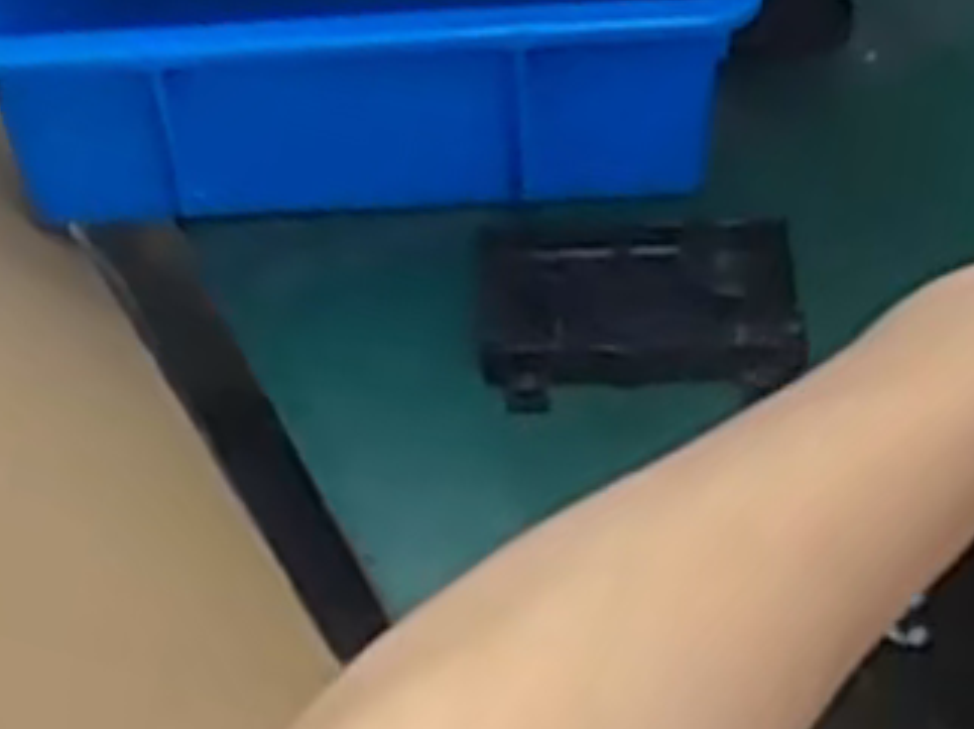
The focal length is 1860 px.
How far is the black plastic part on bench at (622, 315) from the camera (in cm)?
60.2
